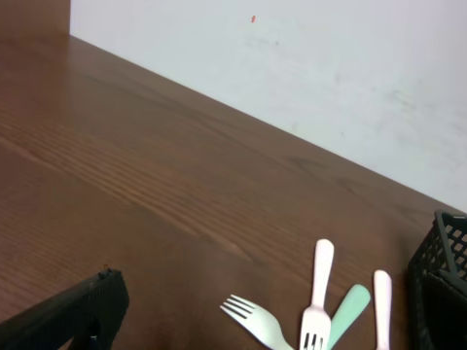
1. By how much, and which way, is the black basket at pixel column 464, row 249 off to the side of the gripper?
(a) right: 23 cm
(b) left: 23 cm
(a)
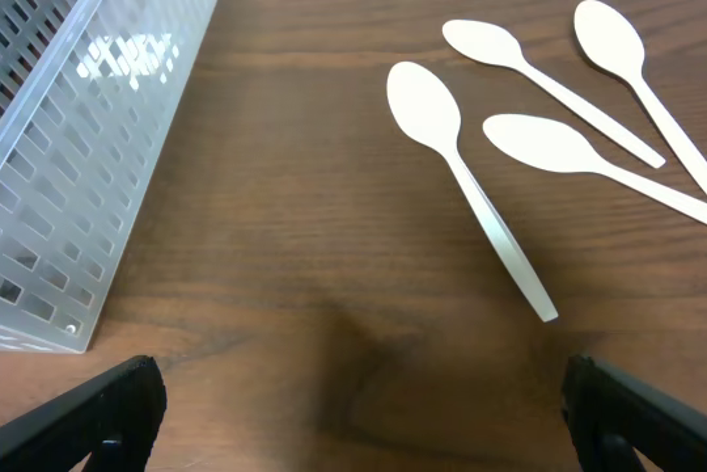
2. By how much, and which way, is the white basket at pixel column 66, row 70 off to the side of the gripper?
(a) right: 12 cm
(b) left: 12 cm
(b)
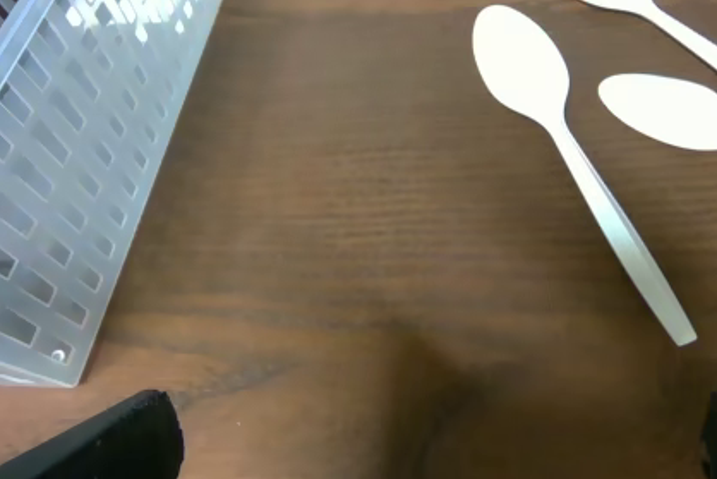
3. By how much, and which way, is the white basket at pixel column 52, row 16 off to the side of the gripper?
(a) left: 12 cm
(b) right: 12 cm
(a)
